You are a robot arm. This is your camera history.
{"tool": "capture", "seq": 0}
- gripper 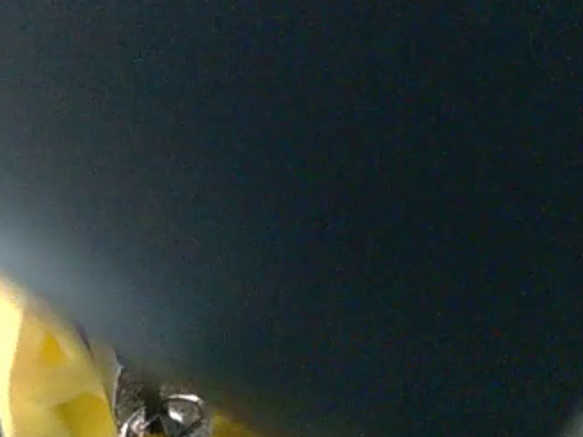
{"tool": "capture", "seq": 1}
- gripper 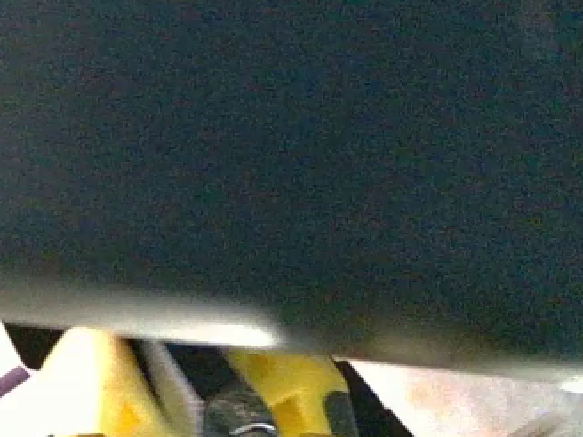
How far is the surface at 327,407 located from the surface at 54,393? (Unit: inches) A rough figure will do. 2 in.
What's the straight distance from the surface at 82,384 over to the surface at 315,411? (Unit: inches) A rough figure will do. 2 in.
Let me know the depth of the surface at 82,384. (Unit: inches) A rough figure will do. 5 in.
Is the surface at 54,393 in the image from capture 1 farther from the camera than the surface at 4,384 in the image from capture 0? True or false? True.
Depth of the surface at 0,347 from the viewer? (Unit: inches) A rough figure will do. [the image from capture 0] 4 in.
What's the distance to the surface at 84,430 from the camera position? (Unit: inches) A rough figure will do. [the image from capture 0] 4 in.
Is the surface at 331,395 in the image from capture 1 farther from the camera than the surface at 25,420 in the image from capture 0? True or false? True.
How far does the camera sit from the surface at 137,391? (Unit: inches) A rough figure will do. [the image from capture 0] 4 in.
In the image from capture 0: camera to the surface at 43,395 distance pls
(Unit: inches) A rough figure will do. 4 in.
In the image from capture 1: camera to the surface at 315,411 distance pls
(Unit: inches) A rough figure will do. 5 in.
